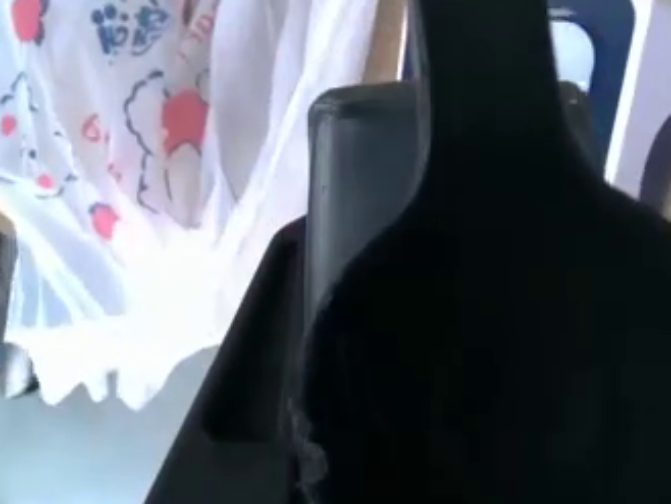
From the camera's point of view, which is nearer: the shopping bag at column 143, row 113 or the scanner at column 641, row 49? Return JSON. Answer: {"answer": "scanner"}
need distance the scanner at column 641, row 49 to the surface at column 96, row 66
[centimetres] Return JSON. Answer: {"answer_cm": 33.4}
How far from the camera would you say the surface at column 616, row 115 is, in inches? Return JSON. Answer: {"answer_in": 8.0}
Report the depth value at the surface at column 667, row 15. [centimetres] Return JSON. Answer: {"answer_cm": 20.3}
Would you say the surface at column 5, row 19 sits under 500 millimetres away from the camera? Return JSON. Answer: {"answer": true}
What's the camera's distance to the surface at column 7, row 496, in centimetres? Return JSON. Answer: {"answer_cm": 208.8}
